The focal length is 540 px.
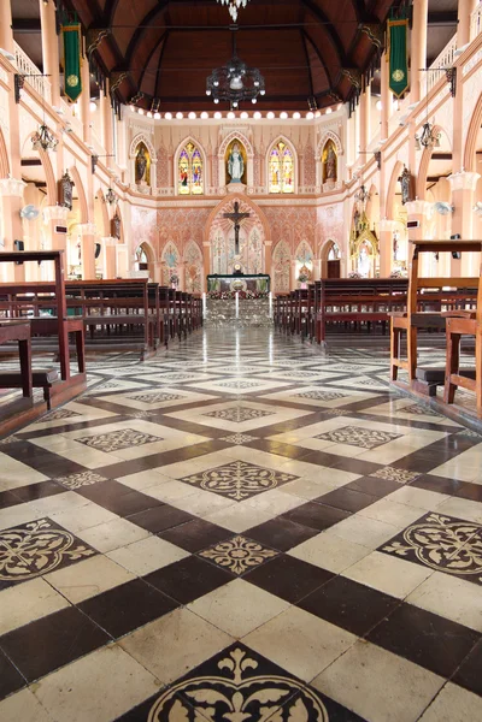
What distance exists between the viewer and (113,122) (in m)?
22.1

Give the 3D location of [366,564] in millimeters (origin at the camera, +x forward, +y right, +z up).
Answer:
(1664, 391, -634)

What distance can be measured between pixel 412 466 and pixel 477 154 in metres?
19.7

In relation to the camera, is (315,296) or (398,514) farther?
(315,296)

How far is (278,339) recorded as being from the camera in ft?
36.9

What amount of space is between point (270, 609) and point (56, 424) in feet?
8.33

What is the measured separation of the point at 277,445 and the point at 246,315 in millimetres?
17286

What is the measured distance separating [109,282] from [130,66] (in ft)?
55.6

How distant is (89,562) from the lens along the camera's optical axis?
5.60ft

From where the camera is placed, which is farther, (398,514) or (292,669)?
(398,514)

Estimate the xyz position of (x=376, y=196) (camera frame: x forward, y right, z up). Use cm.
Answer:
(2050, 518, 629)

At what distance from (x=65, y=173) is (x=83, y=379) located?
12830mm

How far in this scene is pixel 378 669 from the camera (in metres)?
1.20

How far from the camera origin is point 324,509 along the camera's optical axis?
2098 millimetres

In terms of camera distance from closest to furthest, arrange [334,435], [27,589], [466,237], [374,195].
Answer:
[27,589] < [334,435] < [466,237] < [374,195]

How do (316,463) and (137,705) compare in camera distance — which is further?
(316,463)

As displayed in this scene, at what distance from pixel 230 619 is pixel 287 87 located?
2743 cm

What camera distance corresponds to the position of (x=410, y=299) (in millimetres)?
4453

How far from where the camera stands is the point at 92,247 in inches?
731

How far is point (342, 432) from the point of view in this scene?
3293 millimetres

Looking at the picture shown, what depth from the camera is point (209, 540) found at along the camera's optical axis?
1.85 m

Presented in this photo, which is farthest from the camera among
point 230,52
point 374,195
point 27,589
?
point 230,52

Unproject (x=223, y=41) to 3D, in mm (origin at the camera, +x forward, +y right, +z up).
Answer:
(23797, -775, 14195)
